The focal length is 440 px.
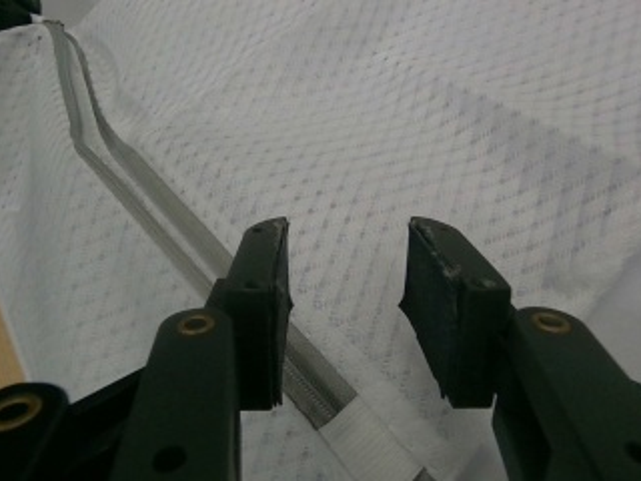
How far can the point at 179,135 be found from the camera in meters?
0.20

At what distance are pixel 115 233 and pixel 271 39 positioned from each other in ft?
0.36

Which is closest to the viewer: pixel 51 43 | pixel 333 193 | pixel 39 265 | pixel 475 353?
pixel 475 353

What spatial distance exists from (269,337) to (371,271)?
0.234 ft

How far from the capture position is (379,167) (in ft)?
0.53

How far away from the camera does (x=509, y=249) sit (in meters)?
0.14

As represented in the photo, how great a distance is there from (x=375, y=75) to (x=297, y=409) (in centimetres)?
13.5

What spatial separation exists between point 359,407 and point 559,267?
0.07 m

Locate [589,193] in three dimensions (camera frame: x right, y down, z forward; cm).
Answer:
(8.3, -1.5, 13.3)

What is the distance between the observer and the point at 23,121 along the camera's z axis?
241 millimetres

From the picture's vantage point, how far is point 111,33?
0.26m

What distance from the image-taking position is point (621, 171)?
13.2cm

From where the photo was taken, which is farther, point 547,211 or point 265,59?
point 265,59

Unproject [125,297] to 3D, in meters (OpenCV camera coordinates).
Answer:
(-0.074, 0.022, 0.166)

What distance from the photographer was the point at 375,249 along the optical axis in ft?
0.48

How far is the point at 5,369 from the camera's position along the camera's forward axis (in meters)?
0.18

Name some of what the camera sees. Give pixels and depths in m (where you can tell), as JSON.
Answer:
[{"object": "mesh", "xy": [401, 111]}, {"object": "zipper", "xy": [141, 211], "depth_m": 0.184}]

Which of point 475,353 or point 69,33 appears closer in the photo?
point 475,353
